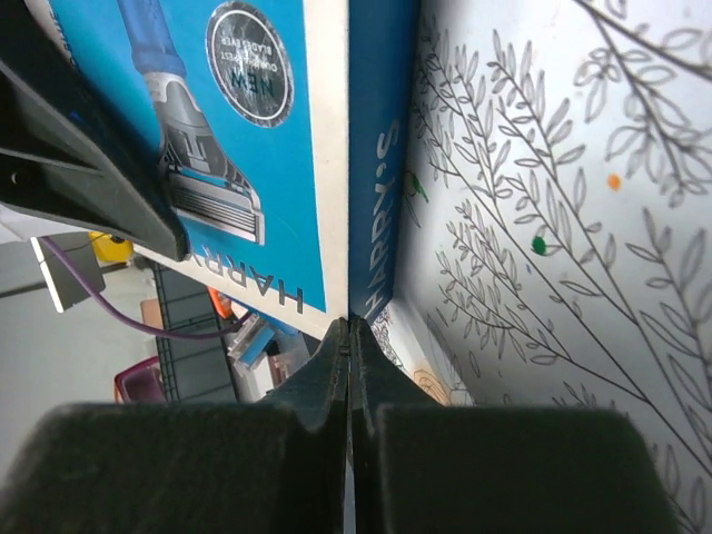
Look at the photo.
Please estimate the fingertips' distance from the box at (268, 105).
around 0.077 m
